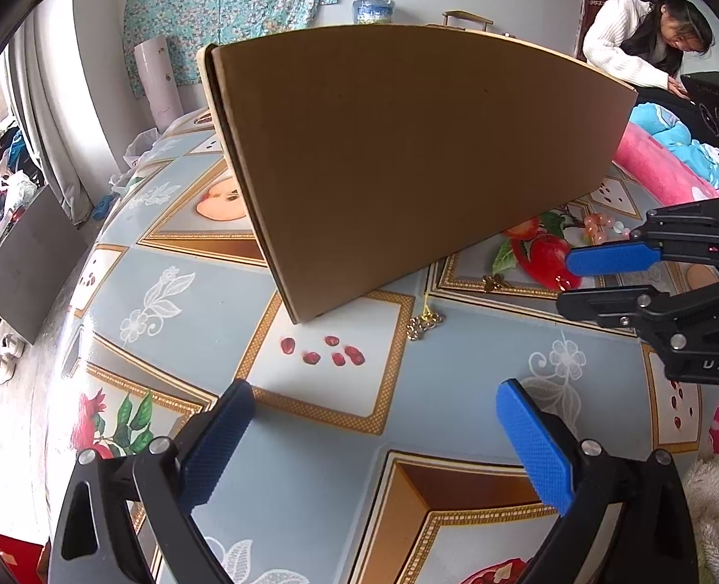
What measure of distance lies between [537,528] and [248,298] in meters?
0.17

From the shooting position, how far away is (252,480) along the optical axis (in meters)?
0.09

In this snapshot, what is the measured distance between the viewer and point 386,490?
0.09m

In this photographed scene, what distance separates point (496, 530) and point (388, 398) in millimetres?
69

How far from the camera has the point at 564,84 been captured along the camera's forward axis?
87 mm

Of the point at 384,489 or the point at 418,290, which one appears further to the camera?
the point at 418,290

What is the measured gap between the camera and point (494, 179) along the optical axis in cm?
12.1

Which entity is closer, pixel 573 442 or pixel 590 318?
pixel 573 442

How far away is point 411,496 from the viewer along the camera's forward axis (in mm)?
86

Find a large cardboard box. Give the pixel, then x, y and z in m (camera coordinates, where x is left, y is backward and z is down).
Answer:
(410, 161), at (-0.017, -0.093, -0.044)

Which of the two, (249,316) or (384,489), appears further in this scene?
(249,316)

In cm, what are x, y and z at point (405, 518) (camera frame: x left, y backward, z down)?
(-1.5, -8.1, 7.8)

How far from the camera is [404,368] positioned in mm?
118

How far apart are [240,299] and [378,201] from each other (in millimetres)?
86

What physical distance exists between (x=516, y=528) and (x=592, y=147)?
0.22 m

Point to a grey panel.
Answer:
(26, 263)

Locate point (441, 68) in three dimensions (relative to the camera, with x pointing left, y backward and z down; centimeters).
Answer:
(-2.3, -6.8, -6.6)

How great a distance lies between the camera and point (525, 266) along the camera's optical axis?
0.15 m

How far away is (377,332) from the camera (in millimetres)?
129
